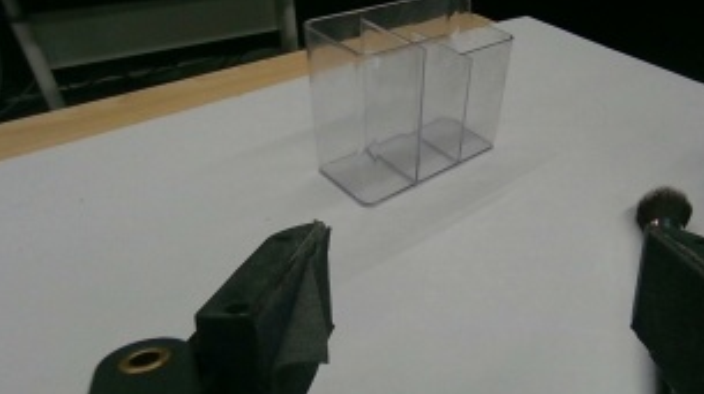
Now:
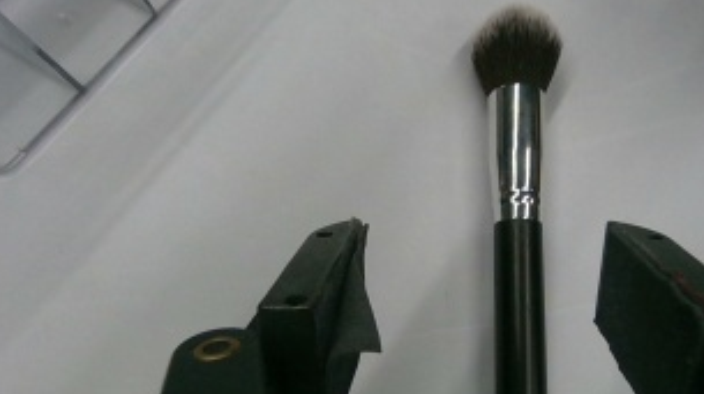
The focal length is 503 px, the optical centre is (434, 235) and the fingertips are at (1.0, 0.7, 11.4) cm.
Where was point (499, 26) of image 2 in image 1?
[657, 192]
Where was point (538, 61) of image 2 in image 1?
[680, 210]
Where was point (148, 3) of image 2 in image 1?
[458, 155]
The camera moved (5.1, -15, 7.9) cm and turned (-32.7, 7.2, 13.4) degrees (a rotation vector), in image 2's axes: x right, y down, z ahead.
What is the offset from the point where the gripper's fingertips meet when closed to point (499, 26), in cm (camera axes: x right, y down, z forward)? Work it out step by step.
In image 1: (657, 192)
Lens distortion: small
With the camera's turn undone = (657, 192) rotated by (32.7, -7.2, -13.4) degrees = (577, -200)
Parallax in y = -200 - 26 = -226 px
Pixels from centre = -200 - 235 = -435 px
Depth = (focal length * move down - pixels from centre * move ahead) / parallax = (503 * (-15) - (-435) * 7.9) / (-226) = (-7545 - (-3436.5)) / (-226) = -4108.5 / (-226) = 18.2 cm
Right of the camera = (x - centre x) * depth / focal length = (499 - 434) * 18.2 / 503 = 2.4 cm
Down from the camera = (y - centre y) * depth / focal length = (26 - 235) * 18.2 / 503 = -7.6 cm
Offset = (right, down, depth) - fingertips = (2.4, -7.6, 18.2) - (1.0, 0.7, 11.4) = (1.4, -8.3, 6.8) cm
Is that point where the fingertips would close? no
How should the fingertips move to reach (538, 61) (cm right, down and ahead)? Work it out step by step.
In image 1: (680, 210)
Lens distortion: small
With the camera's turn undone = (680, 210) rotated by (32.7, -7.2, -13.4) degrees = (604, -178)
Parallax in y = -178 - 61 = -239 px
Pixels from centre = -178 - 235 = -413 px
Depth = (focal length * move down - pixels from centre * move ahead) / parallax = (503 * (-15) - (-413) * 7.9) / (-239) = (-7545 - (-3262.7)) / (-239) = -4282.3 / (-239) = 17.9 cm
Right of the camera = (x - centre x) * depth / focal length = (538 - 434) * 17.9 / 503 = 3.7 cm
Down from the camera = (y - centre y) * depth / focal length = (61 - 235) * 17.9 / 503 = -6.2 cm
Offset = (right, down, depth) - fingertips = (3.7, -6.2, 17.9) - (1.0, 0.7, 11.4) = (2.7, -6.9, 6.5) cm
Is that point where the fingertips would close? no
